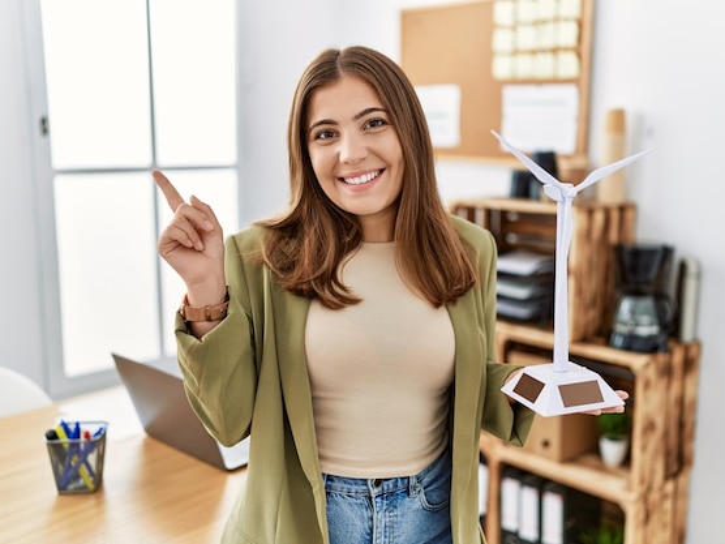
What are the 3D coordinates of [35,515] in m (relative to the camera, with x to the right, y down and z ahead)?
(-0.60, 0.45, 1.40)

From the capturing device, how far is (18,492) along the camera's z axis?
1.49 metres

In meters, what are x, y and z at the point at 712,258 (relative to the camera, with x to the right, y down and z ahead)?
(1.11, -0.04, 2.39)

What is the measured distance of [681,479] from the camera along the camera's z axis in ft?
8.11

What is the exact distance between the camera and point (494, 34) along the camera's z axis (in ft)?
9.34

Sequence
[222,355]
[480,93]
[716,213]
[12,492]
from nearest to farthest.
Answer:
1. [222,355]
2. [12,492]
3. [716,213]
4. [480,93]

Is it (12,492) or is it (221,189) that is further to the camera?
(221,189)

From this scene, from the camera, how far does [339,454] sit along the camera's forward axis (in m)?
1.24

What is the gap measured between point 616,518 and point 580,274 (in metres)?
0.93

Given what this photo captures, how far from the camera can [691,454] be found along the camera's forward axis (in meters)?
2.48

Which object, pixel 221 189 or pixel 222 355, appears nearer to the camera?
pixel 222 355

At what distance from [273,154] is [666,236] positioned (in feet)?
6.05

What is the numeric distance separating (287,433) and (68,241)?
199 centimetres

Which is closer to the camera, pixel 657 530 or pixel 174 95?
pixel 657 530

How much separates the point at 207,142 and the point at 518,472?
1910mm

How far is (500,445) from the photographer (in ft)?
8.69

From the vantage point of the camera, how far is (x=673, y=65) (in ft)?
7.94

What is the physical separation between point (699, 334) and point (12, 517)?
6.70 feet

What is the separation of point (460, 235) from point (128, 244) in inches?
80.2

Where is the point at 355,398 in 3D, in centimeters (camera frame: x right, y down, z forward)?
(-1, 21, 124)

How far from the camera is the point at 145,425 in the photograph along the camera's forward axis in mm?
1725

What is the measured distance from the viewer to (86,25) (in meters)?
2.86

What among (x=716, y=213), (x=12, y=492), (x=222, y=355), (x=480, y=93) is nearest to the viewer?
(x=222, y=355)
